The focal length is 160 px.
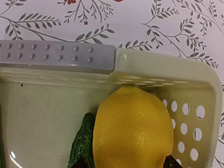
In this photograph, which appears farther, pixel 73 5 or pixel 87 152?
pixel 73 5

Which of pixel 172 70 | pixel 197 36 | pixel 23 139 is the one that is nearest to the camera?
pixel 172 70

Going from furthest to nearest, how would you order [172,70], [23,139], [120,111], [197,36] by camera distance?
[197,36] → [23,139] → [120,111] → [172,70]

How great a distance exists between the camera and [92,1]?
0.145m

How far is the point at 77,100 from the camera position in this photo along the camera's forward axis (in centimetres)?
14.0

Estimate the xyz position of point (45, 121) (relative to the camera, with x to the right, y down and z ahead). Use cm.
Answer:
(-6.3, 3.5, 13.6)

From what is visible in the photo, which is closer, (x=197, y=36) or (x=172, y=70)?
(x=172, y=70)

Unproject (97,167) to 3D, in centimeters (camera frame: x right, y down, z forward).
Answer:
(-1.2, 6.3, 10.5)

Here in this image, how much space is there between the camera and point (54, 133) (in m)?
0.137

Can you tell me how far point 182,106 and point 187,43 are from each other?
91 mm

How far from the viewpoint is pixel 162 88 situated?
0.125 m

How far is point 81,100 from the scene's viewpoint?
14.1 cm

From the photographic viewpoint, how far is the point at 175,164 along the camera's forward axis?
0.243 feet

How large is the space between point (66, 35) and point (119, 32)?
0.174 ft

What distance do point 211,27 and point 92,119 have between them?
0.187 metres

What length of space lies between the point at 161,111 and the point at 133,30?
88 mm

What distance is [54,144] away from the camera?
0.450 feet

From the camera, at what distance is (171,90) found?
0.385 ft

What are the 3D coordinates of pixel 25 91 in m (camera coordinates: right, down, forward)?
(-0.083, 0.007, 0.134)

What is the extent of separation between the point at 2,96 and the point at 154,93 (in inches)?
5.88

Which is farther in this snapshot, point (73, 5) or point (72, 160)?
point (73, 5)

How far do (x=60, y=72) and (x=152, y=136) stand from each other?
0.069 metres

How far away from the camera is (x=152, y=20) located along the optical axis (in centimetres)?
15.5
